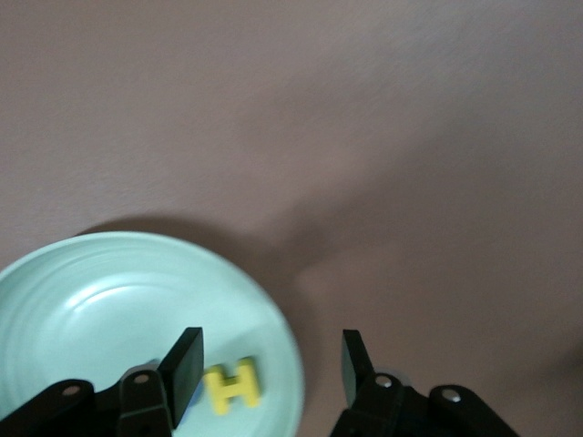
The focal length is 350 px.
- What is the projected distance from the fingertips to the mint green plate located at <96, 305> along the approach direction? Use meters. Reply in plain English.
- The gripper's remaining advance to be level with the mint green plate located at <96, 305> is 0.05 meters.
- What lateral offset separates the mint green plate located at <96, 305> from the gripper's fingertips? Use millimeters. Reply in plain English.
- The lateral move that lines the hand up with the mint green plate located at <96, 305> is 113 millimeters left.
